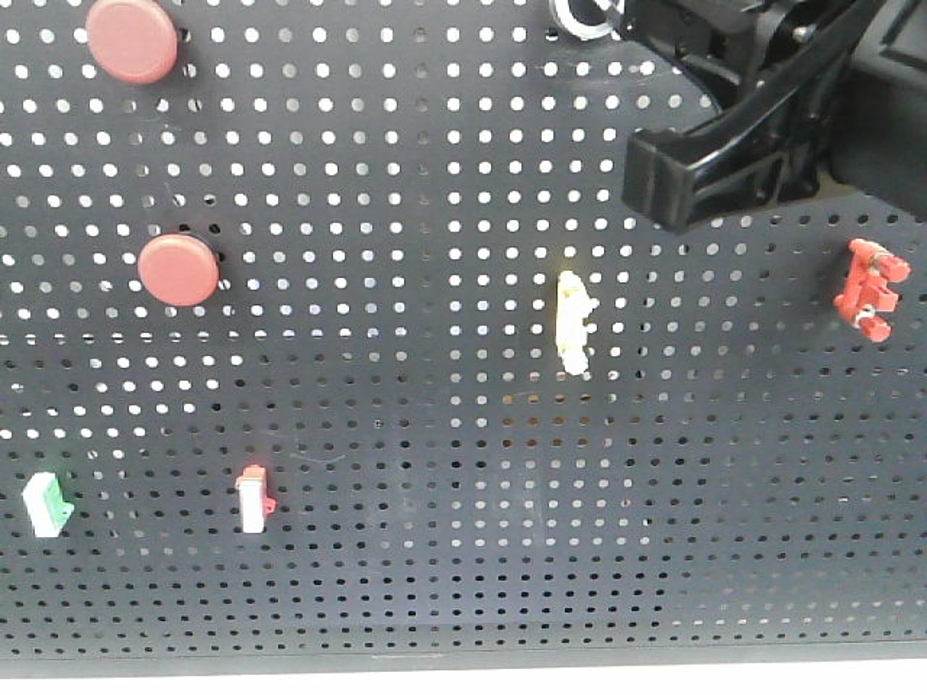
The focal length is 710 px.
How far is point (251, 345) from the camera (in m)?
0.408
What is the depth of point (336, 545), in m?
0.477
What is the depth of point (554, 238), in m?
0.387
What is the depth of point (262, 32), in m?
0.340
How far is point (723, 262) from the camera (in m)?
0.401
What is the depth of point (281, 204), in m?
0.373
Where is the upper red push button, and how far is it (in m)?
(133, 41), 0.317 m
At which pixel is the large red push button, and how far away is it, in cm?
(178, 270), 36.4 cm
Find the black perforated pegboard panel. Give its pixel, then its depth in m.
(333, 332), 0.408 m
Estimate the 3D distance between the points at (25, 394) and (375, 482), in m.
0.213
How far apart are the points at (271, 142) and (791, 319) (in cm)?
30.7
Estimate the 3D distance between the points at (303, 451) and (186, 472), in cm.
7.5
